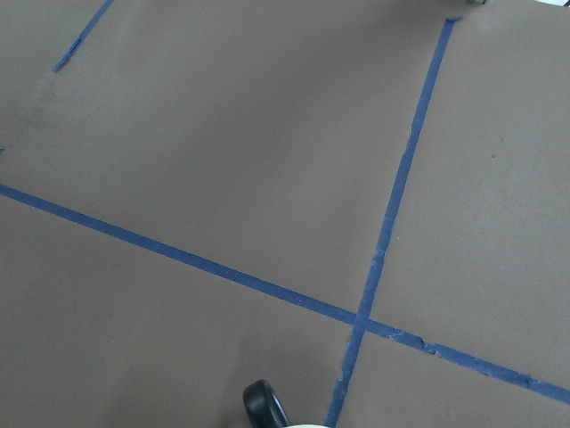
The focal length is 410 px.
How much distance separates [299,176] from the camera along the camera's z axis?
38.8cm

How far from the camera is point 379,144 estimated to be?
1.294 ft

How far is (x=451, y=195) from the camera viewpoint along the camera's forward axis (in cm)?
36.7

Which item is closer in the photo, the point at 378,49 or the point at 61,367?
the point at 61,367

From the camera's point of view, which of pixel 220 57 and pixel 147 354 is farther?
pixel 220 57

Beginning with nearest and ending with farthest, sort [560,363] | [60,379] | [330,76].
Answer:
[560,363] → [60,379] → [330,76]

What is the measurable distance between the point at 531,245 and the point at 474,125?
12.4cm

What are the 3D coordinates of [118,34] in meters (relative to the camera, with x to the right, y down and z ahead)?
(-0.196, -0.213, 0.485)

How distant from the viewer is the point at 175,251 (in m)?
0.369

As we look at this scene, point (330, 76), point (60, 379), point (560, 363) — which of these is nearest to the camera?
point (560, 363)

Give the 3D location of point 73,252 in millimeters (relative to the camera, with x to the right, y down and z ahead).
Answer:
(-193, 34, 377)

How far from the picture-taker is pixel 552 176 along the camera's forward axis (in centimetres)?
36.6

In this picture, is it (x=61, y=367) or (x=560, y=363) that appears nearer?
(x=560, y=363)

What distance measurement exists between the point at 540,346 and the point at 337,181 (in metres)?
0.207

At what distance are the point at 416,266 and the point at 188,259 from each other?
0.642ft

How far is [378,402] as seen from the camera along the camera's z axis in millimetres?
306

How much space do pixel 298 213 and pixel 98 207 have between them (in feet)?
0.629

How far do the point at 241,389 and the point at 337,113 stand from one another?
26.7 cm

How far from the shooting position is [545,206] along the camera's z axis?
355 millimetres

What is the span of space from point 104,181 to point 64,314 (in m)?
0.129

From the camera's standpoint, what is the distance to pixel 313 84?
0.430 meters

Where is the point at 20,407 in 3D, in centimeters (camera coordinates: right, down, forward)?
(-21.1, 15.2, 32.7)

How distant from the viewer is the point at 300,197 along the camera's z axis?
1.245ft
